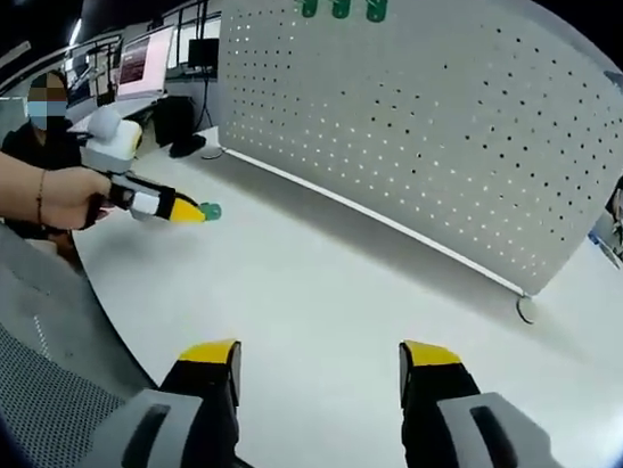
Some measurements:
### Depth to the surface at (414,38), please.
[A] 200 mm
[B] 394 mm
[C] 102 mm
[A] 200 mm

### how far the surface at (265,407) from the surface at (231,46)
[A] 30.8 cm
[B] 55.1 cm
[B] 55.1 cm

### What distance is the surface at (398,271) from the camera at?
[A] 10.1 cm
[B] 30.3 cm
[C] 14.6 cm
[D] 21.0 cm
[B] 30.3 cm

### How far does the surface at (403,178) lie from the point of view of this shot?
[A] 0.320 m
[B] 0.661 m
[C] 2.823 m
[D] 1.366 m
[A] 0.320 m

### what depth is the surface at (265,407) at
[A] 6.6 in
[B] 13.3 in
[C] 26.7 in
[A] 6.6 in

